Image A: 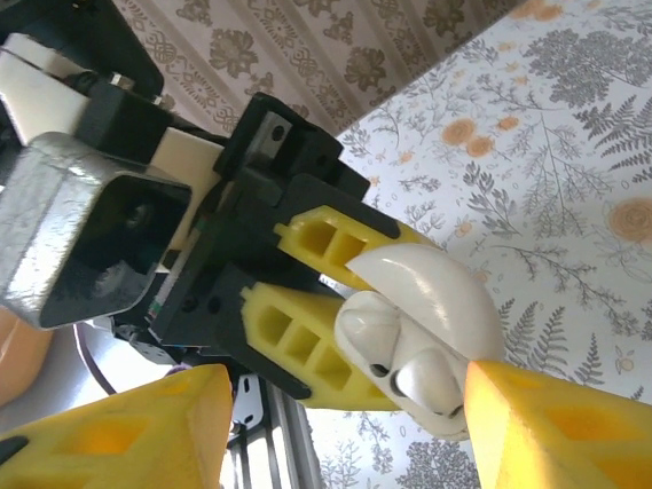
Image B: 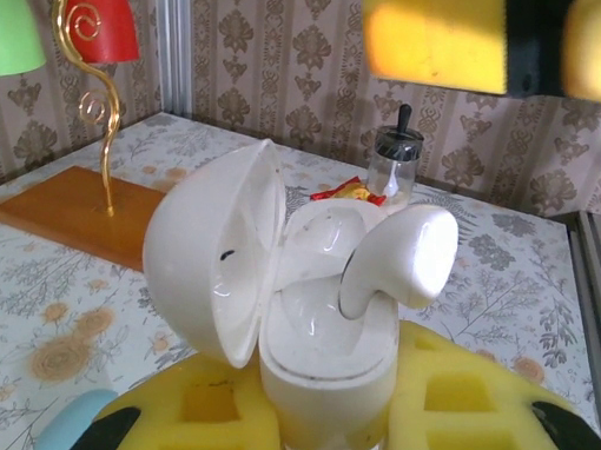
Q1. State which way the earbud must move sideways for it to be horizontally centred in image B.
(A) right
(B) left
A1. (B) left

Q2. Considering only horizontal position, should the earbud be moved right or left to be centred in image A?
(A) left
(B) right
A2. (A) left

